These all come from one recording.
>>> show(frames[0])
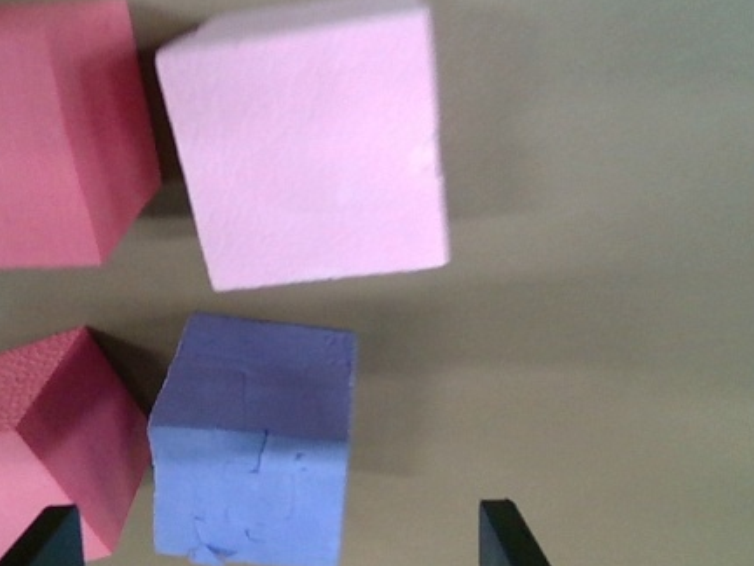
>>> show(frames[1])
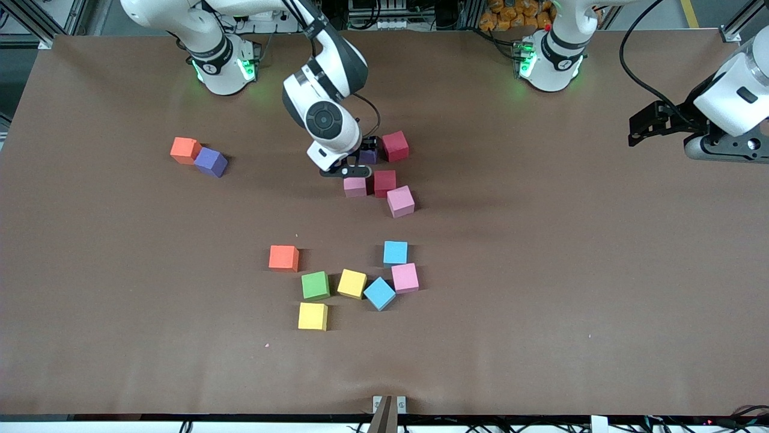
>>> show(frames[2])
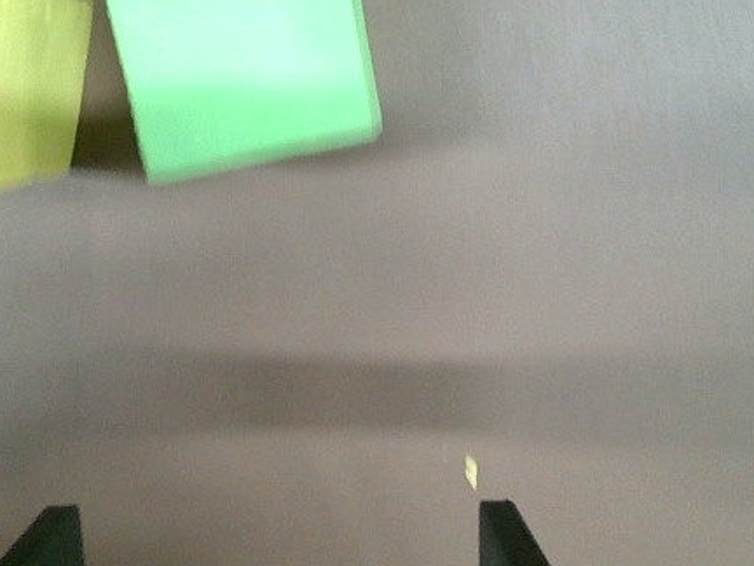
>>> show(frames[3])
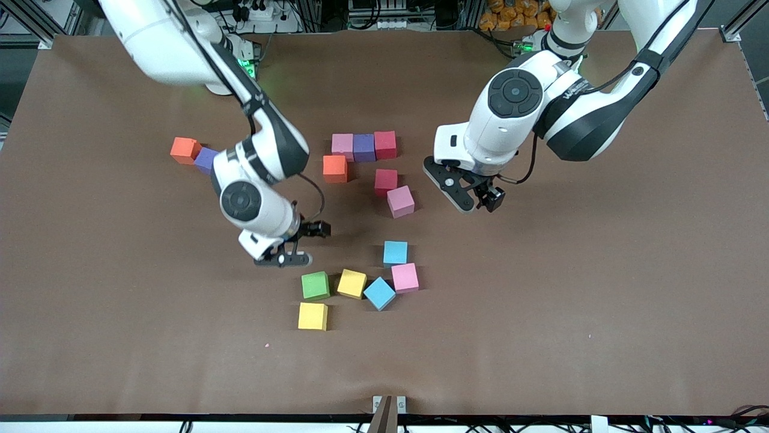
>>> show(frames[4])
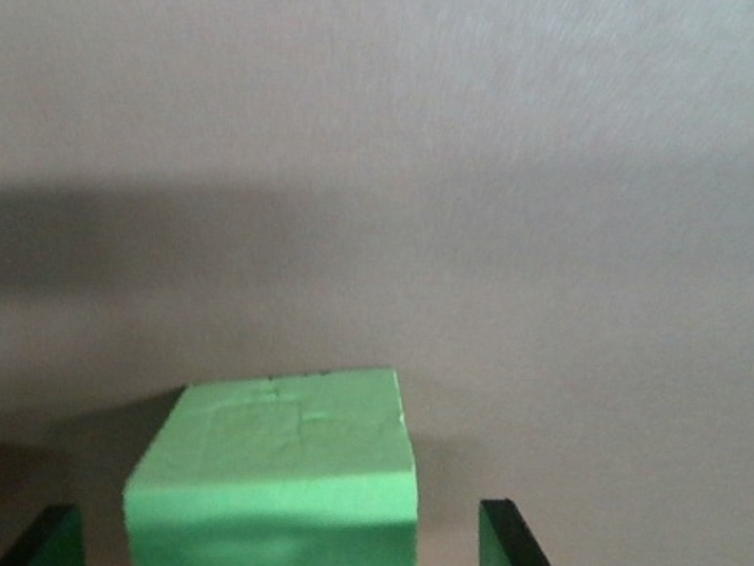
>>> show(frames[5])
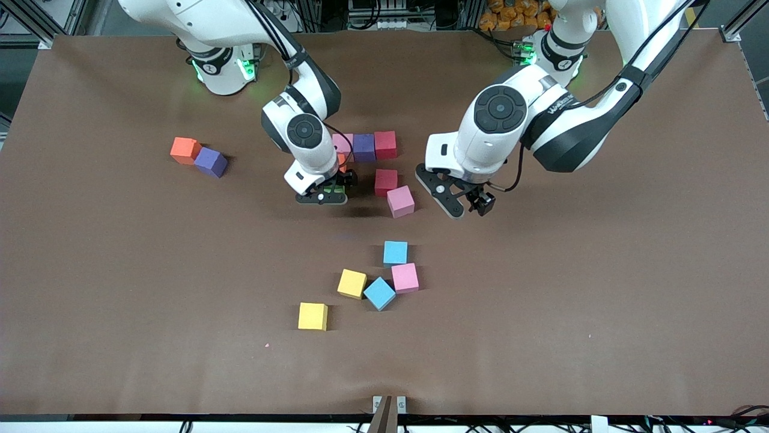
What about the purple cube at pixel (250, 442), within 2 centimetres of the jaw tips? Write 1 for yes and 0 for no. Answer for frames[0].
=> 0
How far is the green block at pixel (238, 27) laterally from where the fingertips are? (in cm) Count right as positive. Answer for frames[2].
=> -1.0
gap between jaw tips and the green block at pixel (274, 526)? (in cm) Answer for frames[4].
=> 3.6
